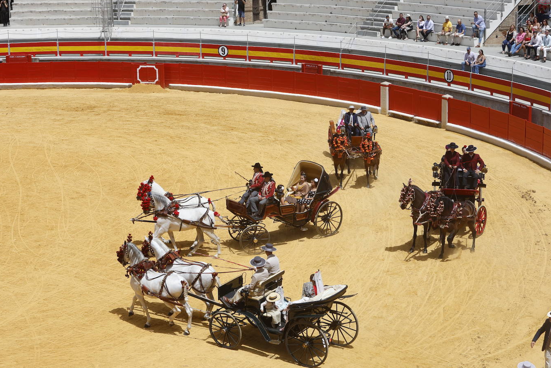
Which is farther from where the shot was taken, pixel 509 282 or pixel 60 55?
pixel 60 55

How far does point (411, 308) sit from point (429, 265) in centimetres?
191

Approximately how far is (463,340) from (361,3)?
2527 centimetres

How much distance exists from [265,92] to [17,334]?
1777 centimetres

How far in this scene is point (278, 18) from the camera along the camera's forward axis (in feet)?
123

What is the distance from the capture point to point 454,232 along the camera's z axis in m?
16.1

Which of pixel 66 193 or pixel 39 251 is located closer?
pixel 39 251

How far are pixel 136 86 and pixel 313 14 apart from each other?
11.1m

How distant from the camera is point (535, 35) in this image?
2822cm

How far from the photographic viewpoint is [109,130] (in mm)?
24403

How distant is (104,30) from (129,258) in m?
25.7

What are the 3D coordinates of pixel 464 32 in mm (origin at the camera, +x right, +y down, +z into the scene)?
(8202, -6549, 31071)

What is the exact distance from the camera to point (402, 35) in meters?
32.7

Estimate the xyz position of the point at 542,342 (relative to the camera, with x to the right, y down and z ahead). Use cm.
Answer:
(486, 288, 1301)

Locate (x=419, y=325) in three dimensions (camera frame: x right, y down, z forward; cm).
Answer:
(277, 272, 1372)

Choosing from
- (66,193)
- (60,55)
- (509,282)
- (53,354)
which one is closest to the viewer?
(53,354)

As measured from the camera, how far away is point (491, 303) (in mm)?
14406

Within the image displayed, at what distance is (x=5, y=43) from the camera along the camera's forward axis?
116ft

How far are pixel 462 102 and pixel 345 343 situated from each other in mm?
13708

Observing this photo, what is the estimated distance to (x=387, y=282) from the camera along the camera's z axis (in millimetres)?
15347

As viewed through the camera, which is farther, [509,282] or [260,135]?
[260,135]

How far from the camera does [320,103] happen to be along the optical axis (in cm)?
2806

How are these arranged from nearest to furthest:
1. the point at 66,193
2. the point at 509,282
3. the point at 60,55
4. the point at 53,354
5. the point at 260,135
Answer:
the point at 53,354
the point at 509,282
the point at 66,193
the point at 260,135
the point at 60,55
